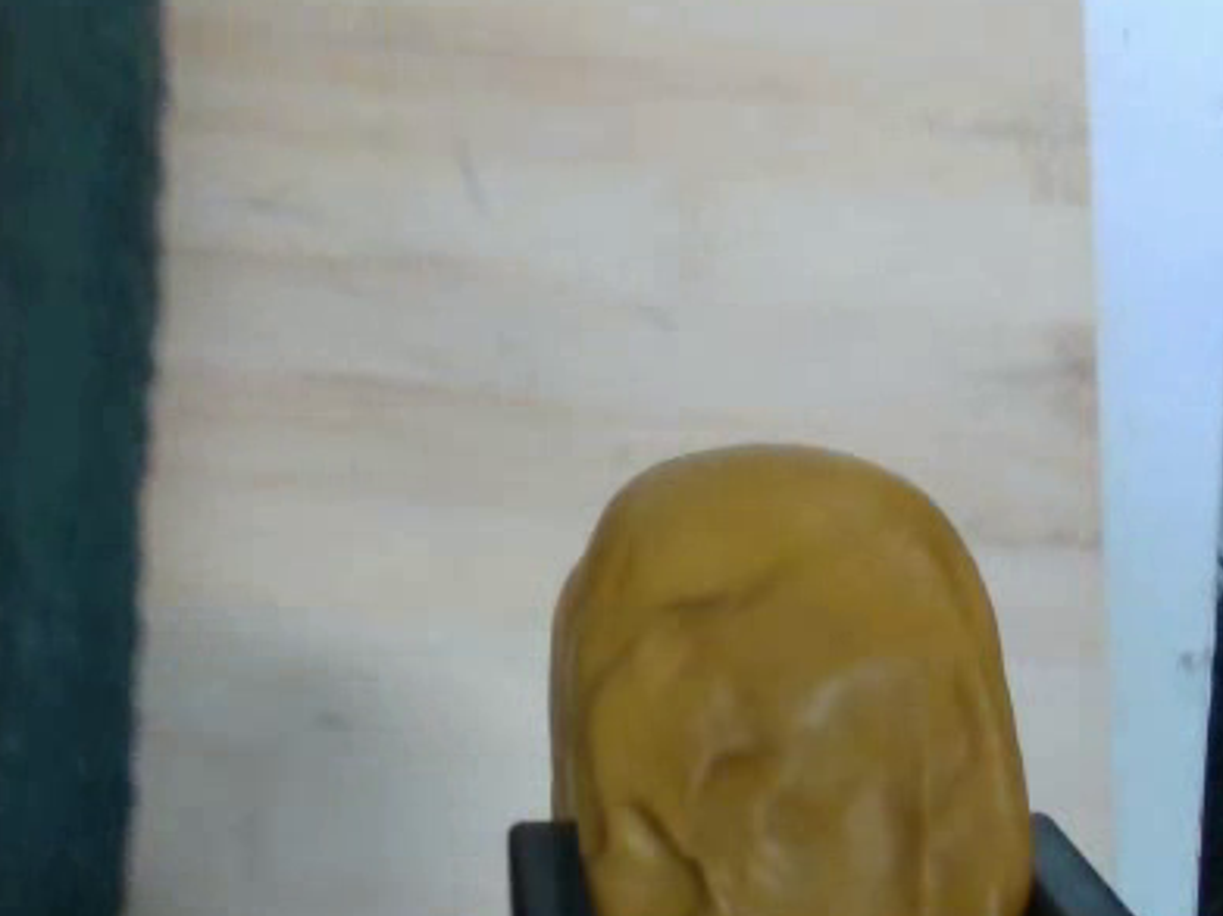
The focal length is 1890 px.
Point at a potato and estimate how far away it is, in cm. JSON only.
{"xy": [799, 836], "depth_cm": 17.5}
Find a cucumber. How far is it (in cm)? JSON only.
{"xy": [26, 676], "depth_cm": 30.7}
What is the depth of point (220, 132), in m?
0.37
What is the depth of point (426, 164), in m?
0.37
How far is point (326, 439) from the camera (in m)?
0.35
